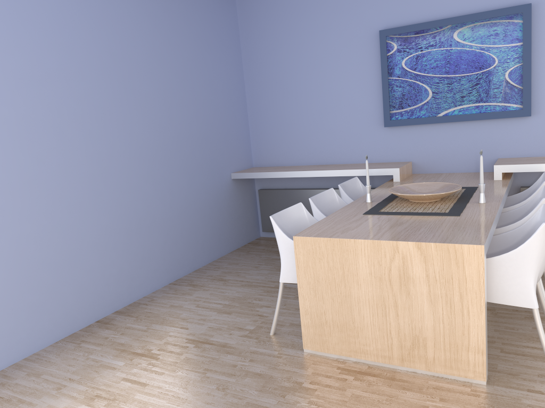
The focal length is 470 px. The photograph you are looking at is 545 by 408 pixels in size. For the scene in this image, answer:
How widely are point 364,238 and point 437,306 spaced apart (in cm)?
49

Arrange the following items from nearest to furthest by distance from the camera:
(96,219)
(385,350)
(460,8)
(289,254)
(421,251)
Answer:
1. (421,251)
2. (385,350)
3. (289,254)
4. (96,219)
5. (460,8)

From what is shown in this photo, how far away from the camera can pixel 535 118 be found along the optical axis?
401cm

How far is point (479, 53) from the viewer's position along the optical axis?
13.3 ft

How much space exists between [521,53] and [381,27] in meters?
1.25

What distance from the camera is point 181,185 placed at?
442cm

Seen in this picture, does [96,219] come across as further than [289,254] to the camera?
Yes

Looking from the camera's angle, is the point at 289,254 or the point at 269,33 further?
the point at 269,33

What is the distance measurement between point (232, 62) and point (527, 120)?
9.68 feet

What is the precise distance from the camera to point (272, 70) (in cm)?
513

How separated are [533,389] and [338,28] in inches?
143

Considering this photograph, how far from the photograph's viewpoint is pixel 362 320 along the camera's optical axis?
2.59m

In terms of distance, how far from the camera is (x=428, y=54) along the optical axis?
4258 mm

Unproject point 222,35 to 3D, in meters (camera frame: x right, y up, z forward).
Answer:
(-0.52, 1.78, 4.97)

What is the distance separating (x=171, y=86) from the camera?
429 centimetres

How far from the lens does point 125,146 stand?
383cm

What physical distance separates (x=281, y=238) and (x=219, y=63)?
2676 millimetres

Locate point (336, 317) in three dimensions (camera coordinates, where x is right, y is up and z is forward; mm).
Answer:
(362, -645, 2665)

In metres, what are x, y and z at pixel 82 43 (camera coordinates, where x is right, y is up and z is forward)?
(-1.40, 1.18, 3.46)

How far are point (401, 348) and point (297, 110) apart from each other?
10.3 feet

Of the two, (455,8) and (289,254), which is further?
(455,8)

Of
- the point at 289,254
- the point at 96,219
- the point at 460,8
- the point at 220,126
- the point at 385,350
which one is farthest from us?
the point at 220,126

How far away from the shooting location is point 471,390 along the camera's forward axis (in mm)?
2297
